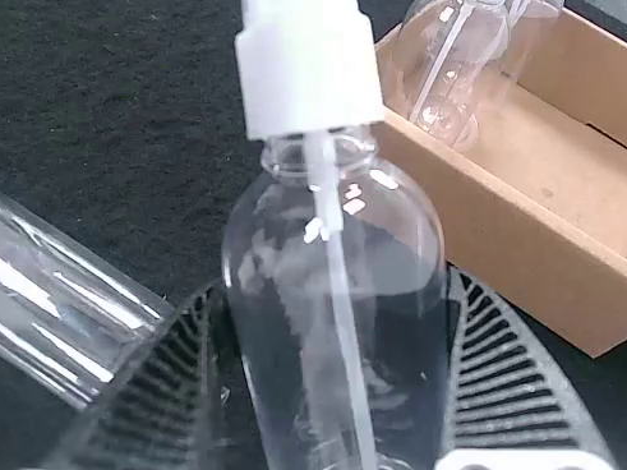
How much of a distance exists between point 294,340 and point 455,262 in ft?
0.53

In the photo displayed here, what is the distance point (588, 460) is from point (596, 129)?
291 millimetres

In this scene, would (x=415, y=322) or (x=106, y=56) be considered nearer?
(x=415, y=322)

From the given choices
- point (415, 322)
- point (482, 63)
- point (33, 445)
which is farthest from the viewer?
point (482, 63)

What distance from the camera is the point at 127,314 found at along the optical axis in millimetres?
210

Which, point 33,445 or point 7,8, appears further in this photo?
point 7,8

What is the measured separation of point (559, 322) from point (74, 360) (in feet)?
0.62

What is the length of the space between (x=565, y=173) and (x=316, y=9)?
0.24m

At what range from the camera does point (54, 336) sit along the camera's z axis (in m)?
0.20

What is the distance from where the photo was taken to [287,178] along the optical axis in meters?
0.11

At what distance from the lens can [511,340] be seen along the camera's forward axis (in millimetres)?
108

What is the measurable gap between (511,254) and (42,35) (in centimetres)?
24.1

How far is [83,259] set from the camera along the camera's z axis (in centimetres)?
21.9

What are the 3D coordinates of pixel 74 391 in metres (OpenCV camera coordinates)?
(-0.077, 0.051, 0.194)

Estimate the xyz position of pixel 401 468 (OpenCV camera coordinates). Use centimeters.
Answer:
(1.9, 5.1, 12.8)

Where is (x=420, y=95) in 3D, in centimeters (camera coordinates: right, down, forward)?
(4.5, -5.9, 24.0)

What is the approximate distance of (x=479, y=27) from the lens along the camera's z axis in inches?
8.08

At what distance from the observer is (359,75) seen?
11.0 centimetres

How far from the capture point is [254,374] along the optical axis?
129 millimetres

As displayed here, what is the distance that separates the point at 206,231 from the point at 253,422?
80 mm

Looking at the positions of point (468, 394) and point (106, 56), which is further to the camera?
point (106, 56)

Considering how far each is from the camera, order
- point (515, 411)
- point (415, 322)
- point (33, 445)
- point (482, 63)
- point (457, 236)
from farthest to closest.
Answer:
point (457, 236) → point (482, 63) → point (33, 445) → point (415, 322) → point (515, 411)

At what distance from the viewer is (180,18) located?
310 mm
